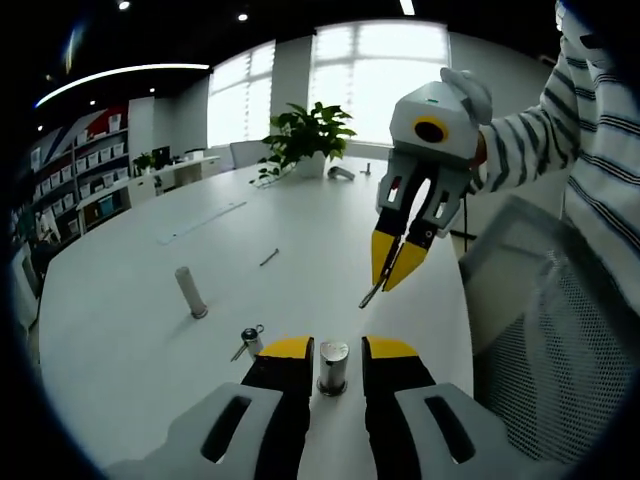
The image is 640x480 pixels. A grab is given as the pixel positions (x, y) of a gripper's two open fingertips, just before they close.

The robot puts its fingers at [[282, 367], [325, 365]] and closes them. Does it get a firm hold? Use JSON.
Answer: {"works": false, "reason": "finger_hits_object"}

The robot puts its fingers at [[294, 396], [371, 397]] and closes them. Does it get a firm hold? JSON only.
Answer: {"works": false, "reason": "slips"}

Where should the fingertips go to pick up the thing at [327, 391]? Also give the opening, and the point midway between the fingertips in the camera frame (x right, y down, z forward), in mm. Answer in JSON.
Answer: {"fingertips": [[306, 390], [356, 352]], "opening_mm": 52, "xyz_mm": [-1, 96, 143]}

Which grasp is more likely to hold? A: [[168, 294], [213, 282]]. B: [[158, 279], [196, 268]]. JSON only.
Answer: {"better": "A", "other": "misses"}

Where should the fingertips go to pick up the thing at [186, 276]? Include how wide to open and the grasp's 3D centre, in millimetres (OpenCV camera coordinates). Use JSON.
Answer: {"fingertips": [[176, 298], [204, 285]], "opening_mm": 41, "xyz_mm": [-168, 54, 203]}

